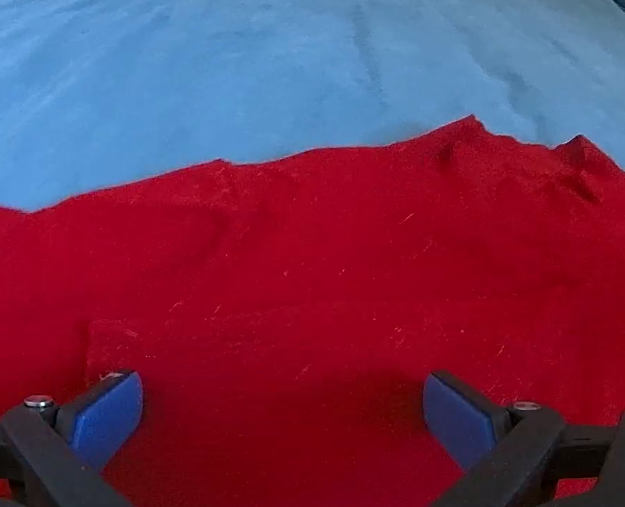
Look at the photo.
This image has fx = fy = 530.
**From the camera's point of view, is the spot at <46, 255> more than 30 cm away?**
No

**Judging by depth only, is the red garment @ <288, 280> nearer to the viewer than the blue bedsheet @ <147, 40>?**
Yes

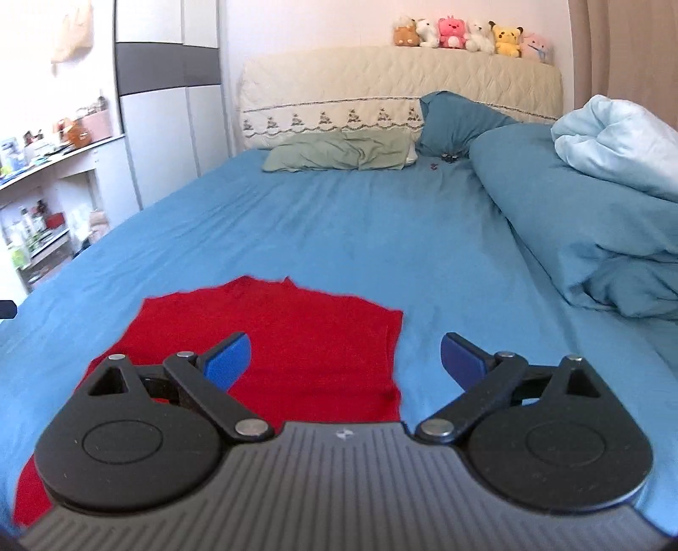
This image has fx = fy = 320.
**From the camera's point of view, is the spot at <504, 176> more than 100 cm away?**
No

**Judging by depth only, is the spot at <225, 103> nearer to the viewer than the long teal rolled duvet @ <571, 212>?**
No

